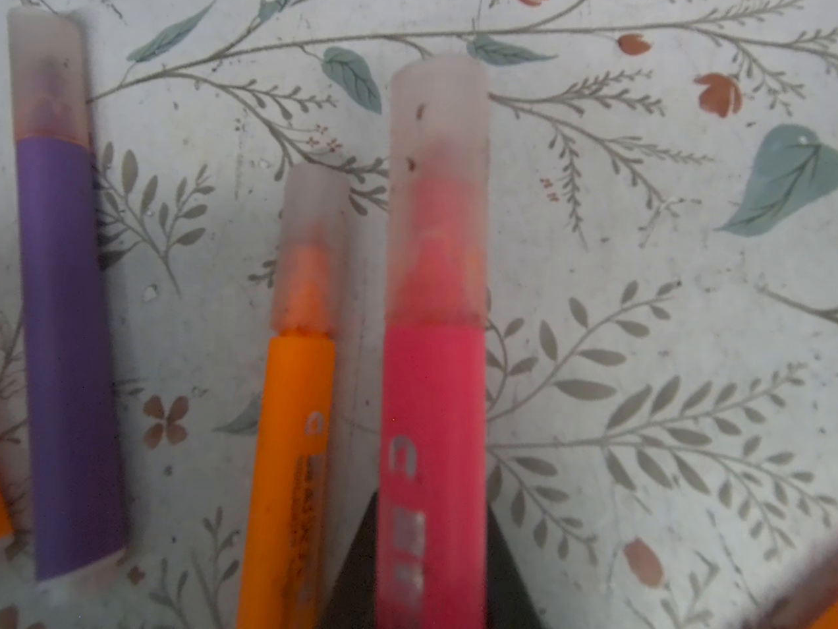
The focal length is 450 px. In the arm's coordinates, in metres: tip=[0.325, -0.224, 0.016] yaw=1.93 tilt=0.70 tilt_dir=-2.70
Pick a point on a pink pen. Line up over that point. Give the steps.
Pink pen: at (431, 511)
Going straight down, the gripper lands at: (422, 516)
Gap right in the image ≈ 0.005 m
Gap up in the image ≈ 0.012 m
Image right, in the arm's axes = (cos(yaw), sin(yaw)) = (cos(1.93), sin(1.93)) = (-0.352, 0.936)
Image up, in the arm's axes = (-sin(yaw), cos(yaw)) = (-0.936, -0.352)
Move = gap right · image right + gap up · image up = 0.005 · (-0.352, 0.936) + 0.012 · (-0.936, -0.352) = (-0.013, 0.000) m
Goal = tip + move = (0.325, -0.224) + (-0.013, 0.000) = (0.312, -0.224) m
Distance to move = √((-0.013)² + 0.000²) = 0.013 m
Lined up before moving (within 0.02 m)? 0.013 < 0.02, so yes
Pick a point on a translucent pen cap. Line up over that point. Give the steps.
Translucent pen cap: at (308, 264)
Going straight down, the gripper lands at: (422, 516)
Gap right in the image ≈ -0.026 m
Gap up in the image ≈ 0.051 m
Image right, in the arm's axes = (cos(yaw), sin(yaw)) = (cos(1.93), sin(1.93)) = (-0.352, 0.936)
Image up, in the arm's axes = (-sin(yaw), cos(yaw)) = (-0.936, -0.352)
Move = gap right · image right + gap up · image up = -0.026 · (-0.352, 0.936) + 0.051 · (-0.936, -0.352) = (-0.039, -0.042) m
Goal = tip + move = (0.325, -0.224) + (-0.039, -0.042) = (0.286, -0.266) m
Distance to move = √((-0.039)² + (-0.042)²) = 0.057 m
Lined up before moving (within 0.02 m)? 0.057 ≥ 0.02, so no
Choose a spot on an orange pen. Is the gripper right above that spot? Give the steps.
Orange pen: at (277, 612)
Going straight down, the gripper lands at: (422, 516)
Gap right in the image ≈ -0.028 m
Gap up in the image ≈ -0.015 m
Image right, in the arm's axes = (cos(yaw), sin(yaw)) = (cos(1.93), sin(1.93)) = (-0.352, 0.936)
Image up, in the arm's axes = (-sin(yaw), cos(yaw)) = (-0.936, -0.352)
Move = gap right · image right + gap up · image up = -0.028 · (-0.352, 0.936) + (-0.015) · (-0.936, -0.352) = (0.024, -0.021) m
Goal = tip + move = (0.325, -0.224) + (0.024, -0.021) = (0.349, -0.245) m
Distance to move = √(0.024² + (-0.021)²) = 0.032 m
Lined up (within 0.02 m)? 0.032 ≥ 0.02, so no
